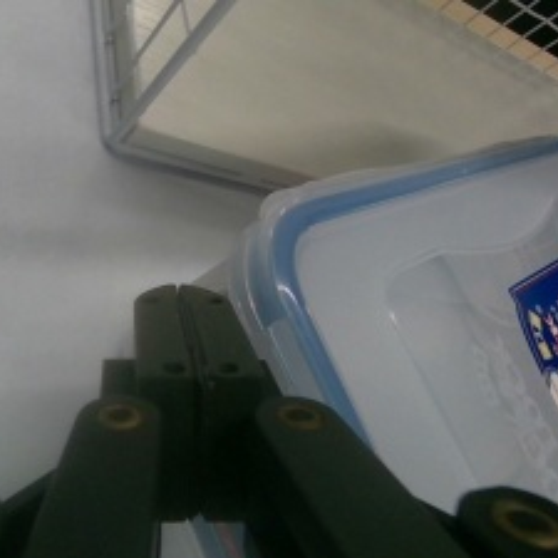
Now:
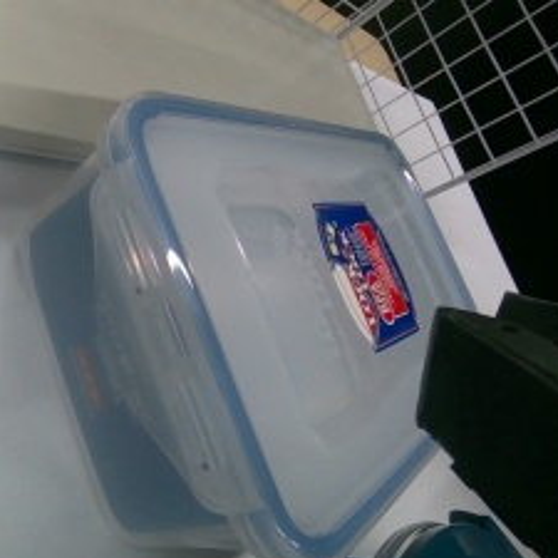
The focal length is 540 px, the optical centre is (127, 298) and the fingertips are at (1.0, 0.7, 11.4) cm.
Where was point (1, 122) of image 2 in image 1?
[263, 160]
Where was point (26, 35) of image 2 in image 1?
[285, 83]
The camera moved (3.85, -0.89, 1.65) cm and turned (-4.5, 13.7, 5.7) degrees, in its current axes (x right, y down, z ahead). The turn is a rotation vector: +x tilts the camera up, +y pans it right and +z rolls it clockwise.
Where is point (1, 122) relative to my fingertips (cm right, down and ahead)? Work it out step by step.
Match in image 1: (263, 160)
Lens distortion: small
Without the rotation = (263, 160) rotated by (4.5, -13.7, -5.7) degrees = (117, 112)
Parallax in x = 117 - 1 = 116 px
Pixels from centre = 117 - 127 = -10 px
Depth = (focal length · move right - pixels from centre · move ahead) / parallax = (540 · 3.85 - (-10) · 1.65) / 116 = (2079 - (-16.5)) / 116 = 2095.5 / 116 = 18.1 cm
Right of the camera = (x - centre x) · depth / focal length = (1 - 127) · 18.1 / 540 = -4.2 cm
Down from the camera = (y - centre y) · depth / focal length = (122 - 298) · 18.1 / 540 = -5.9 cm
From the fingertips = (right, down, depth) - fingertips = (-4.2, -5.9, 18.1) - (1.0, 0.7, 11.4) = (-5.2, -6.6, 6.7) cm
Between the fingers? no
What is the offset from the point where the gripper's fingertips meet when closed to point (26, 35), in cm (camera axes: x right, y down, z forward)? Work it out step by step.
Match in image 1: (285, 83)
Lens distortion: small
Without the rotation = (285, 83) rotated by (4.5, -13.7, -5.7) degrees = (131, 32)
Parallax in x = 131 - 26 = 105 px
Pixels from centre = 131 - 127 = 4 px
Depth = (focal length · move right - pixels from centre · move ahead) / parallax = (540 · 3.85 - 4 · 1.65) / 105 = (2079 - 6.6) / 105 = 2072.4 / 105 = 19.7 cm
Right of the camera = (x - centre x) · depth / focal length = (26 - 127) · 19.7 / 540 = -3.7 cm
Down from the camera = (y - centre y) · depth / focal length = (35 - 298) · 19.7 / 540 = -9.6 cm
From the fingertips = (right, down, depth) - fingertips = (-3.7, -9.6, 19.7) - (1.0, 0.7, 11.4) = (-4.7, -10.3, 8.3) cm
Between the fingers? no
